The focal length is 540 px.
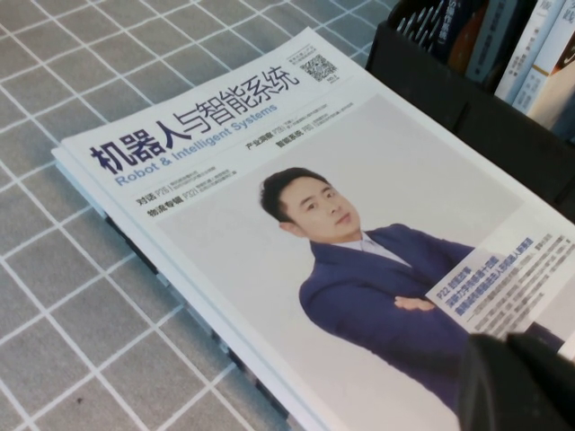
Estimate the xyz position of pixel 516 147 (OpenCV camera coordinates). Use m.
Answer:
(0.148, -0.051, 0.354)

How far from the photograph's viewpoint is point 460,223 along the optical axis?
34.5 centimetres

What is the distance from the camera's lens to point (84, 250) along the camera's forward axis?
1.144ft

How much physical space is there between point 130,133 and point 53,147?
77 mm

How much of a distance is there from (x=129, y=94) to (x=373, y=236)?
0.773 ft

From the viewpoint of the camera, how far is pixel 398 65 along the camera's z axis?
1.276ft

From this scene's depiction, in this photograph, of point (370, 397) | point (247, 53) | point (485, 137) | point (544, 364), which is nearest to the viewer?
point (544, 364)

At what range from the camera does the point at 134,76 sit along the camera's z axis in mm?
451

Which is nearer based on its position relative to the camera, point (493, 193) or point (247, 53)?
point (493, 193)

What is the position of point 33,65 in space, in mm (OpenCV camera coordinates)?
(-204, -131, 444)

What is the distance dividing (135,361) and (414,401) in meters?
0.155

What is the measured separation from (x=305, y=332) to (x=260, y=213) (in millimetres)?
81

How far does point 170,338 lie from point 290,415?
8.9cm

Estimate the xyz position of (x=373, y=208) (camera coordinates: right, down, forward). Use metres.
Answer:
(0.055, -0.012, 0.344)

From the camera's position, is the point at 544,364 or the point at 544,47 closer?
the point at 544,364

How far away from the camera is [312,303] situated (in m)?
0.302

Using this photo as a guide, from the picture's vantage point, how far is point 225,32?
1.643ft

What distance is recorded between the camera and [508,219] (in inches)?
13.78

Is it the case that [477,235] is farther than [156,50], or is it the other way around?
[156,50]

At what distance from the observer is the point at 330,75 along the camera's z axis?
0.411 meters

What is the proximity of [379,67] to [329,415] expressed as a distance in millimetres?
253

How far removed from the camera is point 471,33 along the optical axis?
1.340 ft

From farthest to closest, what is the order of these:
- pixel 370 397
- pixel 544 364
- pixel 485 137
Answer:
1. pixel 485 137
2. pixel 370 397
3. pixel 544 364
